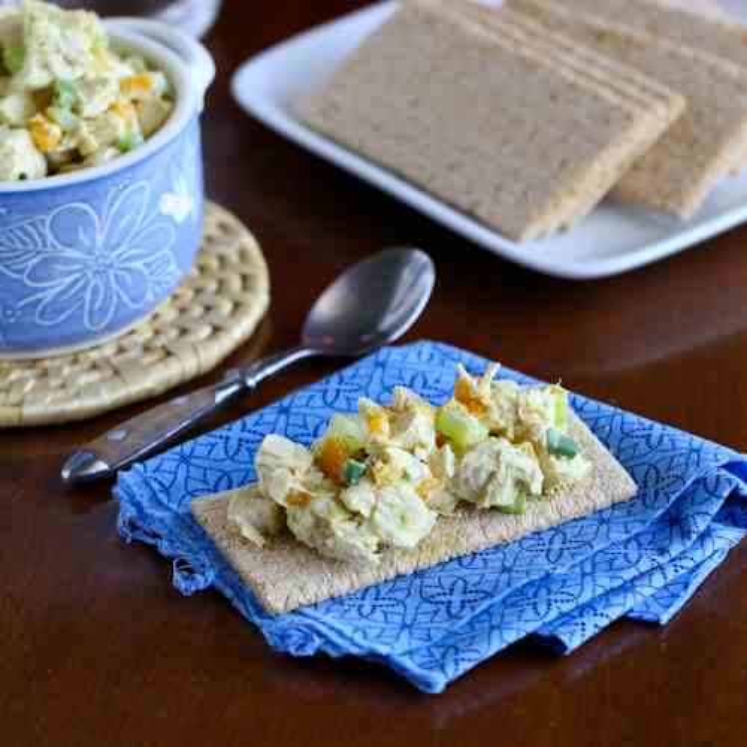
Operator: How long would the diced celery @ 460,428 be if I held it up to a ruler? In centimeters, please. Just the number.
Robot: 1.3
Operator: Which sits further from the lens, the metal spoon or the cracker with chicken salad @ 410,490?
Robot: metal spoon
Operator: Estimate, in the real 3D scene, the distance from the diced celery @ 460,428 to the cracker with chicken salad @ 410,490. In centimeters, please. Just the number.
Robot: 2.3
